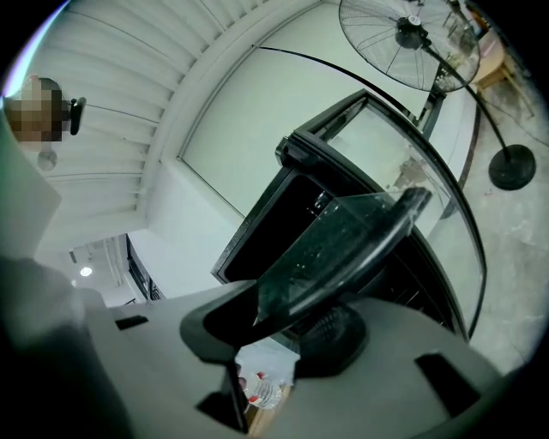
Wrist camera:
At what distance from the camera does the fridge at [283, 214] appear?
[A] 5.3 inches
[B] 2.6 inches
[C] 10.7 inches
[C]
I'd like the distance from the camera to the point at [248, 110].
[A] 23.3 inches
[B] 40.9 inches
[B]
How far would I have to move to get from the fridge at [283, 214] to the point at [244, 202] in a straight line?
[A] 38.4 inches
[B] 23.9 inches
[C] 9.2 inches
[D] 14.8 inches
[A]
For this image, is the camera closer to the point at [244, 202] or not, when compared with the point at [256, 224]?
[A] No
[B] Yes
[A]
What's the range from the camera to the point at [193, 277]?
[A] 73.9 inches
[B] 52.7 inches
[C] 103.7 inches
[B]
Let me check the distance from the point at [352, 129] to the point at [203, 261].
[A] 108.6 inches
[B] 59.4 inches
[C] 198.5 inches
[B]
Can you tell me whether the point at [352, 129] or the point at [176, 147] is closer to the camera?
[A] the point at [352, 129]
[B] the point at [176, 147]
[A]
